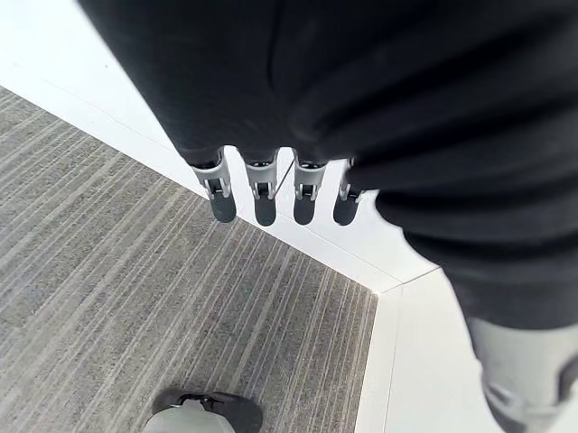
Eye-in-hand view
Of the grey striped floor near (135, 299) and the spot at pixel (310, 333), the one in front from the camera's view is the grey striped floor near (135, 299).
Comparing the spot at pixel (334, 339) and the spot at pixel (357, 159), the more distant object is the spot at pixel (334, 339).
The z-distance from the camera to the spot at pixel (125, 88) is 502 millimeters.
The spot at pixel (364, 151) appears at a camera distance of 68 millimeters.
